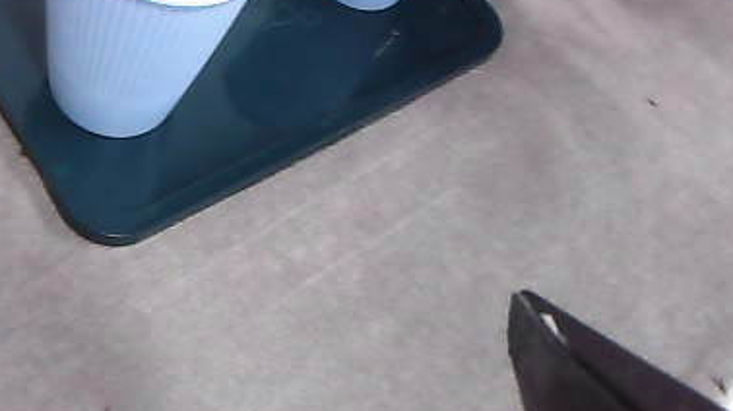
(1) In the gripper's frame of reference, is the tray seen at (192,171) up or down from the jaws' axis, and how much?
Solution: 9 centimeters down.
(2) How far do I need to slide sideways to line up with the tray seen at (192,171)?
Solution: 2 centimeters left.
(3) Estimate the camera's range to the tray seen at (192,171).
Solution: 38 centimeters.
